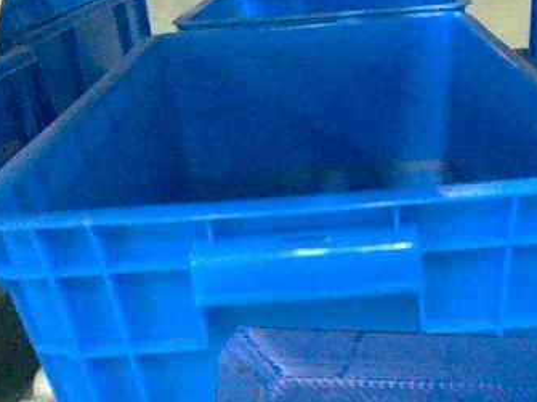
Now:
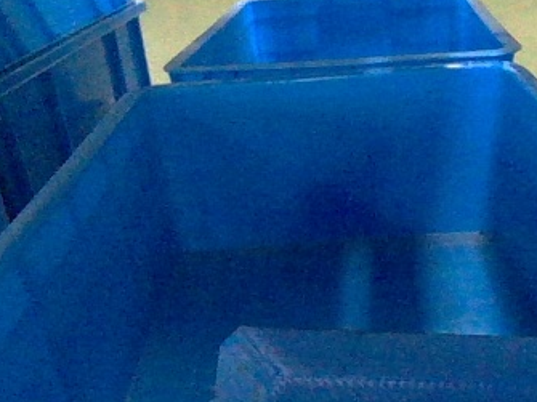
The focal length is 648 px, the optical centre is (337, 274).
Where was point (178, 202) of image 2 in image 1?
[185, 133]
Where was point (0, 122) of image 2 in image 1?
[36, 64]
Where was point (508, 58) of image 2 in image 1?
[460, 9]
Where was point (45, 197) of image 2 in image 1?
[89, 96]
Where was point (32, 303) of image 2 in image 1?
[85, 165]
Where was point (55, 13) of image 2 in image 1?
out of view
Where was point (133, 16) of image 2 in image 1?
out of view
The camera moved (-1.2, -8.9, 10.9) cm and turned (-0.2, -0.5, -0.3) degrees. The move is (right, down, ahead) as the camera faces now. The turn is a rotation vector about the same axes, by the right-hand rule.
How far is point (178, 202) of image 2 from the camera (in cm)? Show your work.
In image 1: (185, 133)
Lens distortion: small
Without the rotation = (185, 133) rotated by (0.2, 0.5, 0.3) degrees = (192, 130)
Parallax in y = 130 − 202 = -72 px
Pixels from centre = 130 − 274 = -144 px
Depth = (focal length × move down − pixels from centre × move ahead) / parallax = (648 × (-8.9) − (-144) × 10.9) / (-72) = (-5767.2 − (-1569.6)) / (-72) = -4197.6 / (-72) = 58.3 cm
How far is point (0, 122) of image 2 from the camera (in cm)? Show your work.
In image 1: (36, 64)
Lens distortion: small
Without the rotation = (36, 64) rotated by (0.2, 0.5, 0.3) degrees = (44, 61)
Parallax in y = 61 − 122 = -61 px
Pixels from centre = 61 − 274 = -213 px
Depth = (focal length × move down − pixels from centre × move ahead) / parallax = (648 × (-8.9) − (-213) × 10.9) / (-61) = (-5767.2 − (-2321.7)) / (-61) = -3445.5 / (-61) = 56.5 cm
